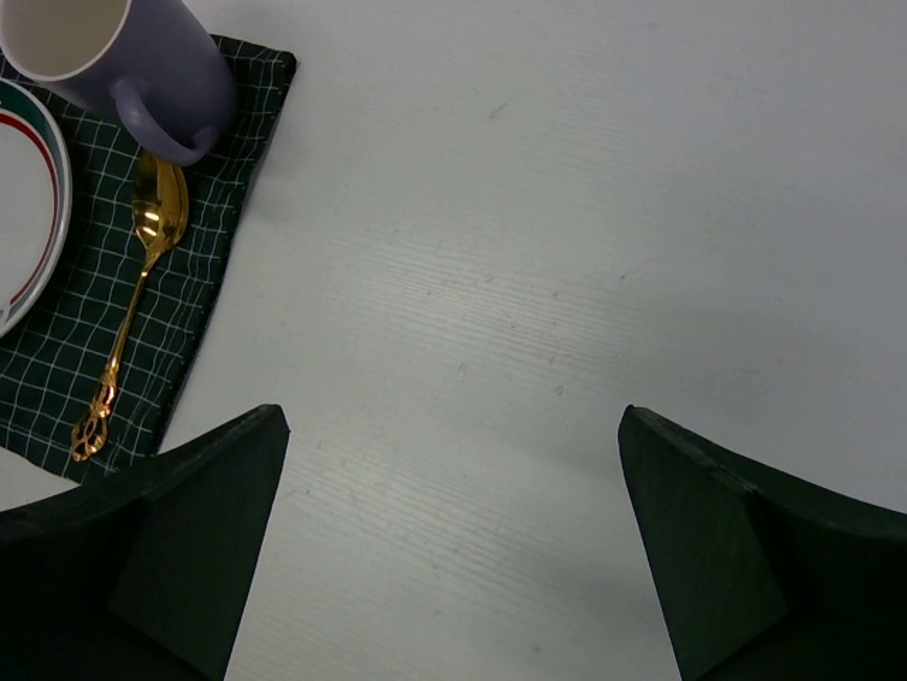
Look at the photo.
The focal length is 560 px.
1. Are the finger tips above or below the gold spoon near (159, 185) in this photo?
below
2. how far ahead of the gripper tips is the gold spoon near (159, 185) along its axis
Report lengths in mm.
~206 millimetres
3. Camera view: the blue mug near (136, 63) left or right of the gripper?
left
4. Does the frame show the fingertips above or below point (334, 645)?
above
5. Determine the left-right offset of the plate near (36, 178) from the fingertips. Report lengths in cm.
28.5 centimetres to the left
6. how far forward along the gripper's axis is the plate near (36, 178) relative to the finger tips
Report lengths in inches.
~9.7 inches
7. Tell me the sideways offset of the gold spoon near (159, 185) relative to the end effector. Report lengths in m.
0.176 metres to the left
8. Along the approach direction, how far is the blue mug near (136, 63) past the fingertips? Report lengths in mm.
~194 millimetres
